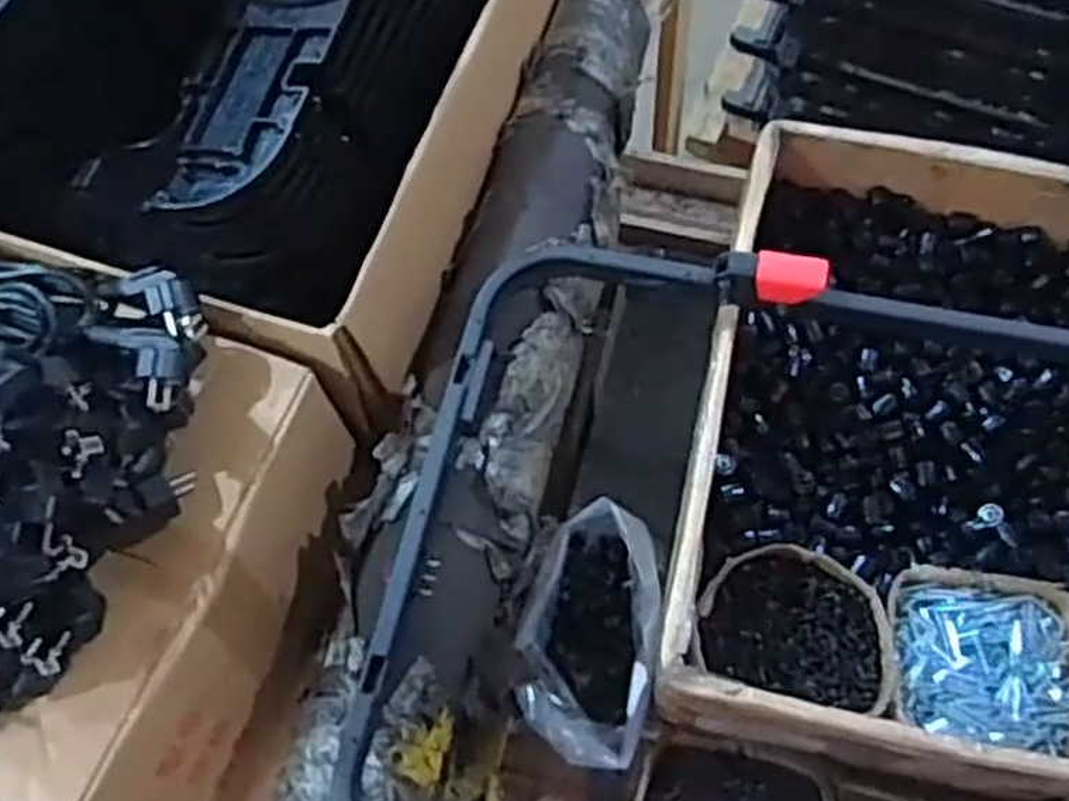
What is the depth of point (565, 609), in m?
0.814
